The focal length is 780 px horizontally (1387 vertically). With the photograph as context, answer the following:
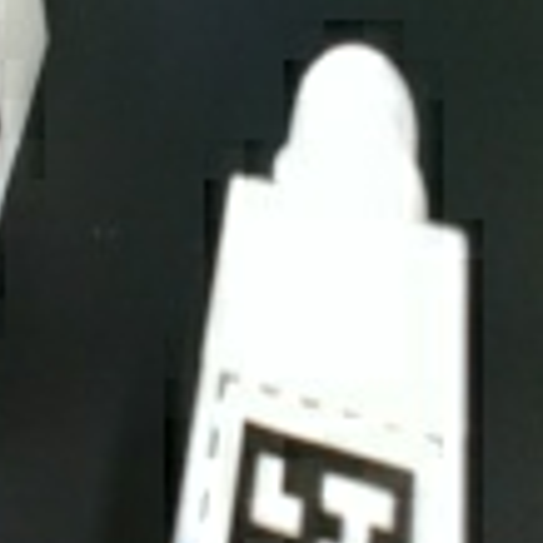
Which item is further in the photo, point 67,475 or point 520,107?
point 520,107

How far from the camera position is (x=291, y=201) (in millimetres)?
103

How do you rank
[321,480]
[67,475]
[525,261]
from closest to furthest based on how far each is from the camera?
[321,480] → [67,475] → [525,261]

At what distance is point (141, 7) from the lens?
6.58 inches

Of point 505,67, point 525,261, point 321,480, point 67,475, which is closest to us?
point 321,480

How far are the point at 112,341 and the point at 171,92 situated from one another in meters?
0.038

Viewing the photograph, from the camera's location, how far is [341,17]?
0.169m

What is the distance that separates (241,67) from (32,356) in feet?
0.183

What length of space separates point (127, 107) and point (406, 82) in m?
0.056

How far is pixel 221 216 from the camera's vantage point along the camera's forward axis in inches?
5.69

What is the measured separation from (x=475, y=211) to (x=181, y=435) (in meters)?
0.061

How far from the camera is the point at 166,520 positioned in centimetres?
11.8

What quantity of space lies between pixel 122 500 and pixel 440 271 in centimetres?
5.2

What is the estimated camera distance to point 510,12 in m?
0.173

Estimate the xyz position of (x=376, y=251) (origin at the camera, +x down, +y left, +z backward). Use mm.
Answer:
(-1, -13, -101)

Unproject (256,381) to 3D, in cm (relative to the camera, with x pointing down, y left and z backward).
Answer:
(0.7, 0.2, -9.1)

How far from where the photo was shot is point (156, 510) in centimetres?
11.8

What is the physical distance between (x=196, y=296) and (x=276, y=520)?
5.5 centimetres

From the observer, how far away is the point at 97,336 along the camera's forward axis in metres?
0.131

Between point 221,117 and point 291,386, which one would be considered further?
point 221,117

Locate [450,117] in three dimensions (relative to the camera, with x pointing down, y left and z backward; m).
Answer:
(-0.017, -0.035, -0.158)

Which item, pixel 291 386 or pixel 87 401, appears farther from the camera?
pixel 87 401

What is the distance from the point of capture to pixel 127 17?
0.543 ft
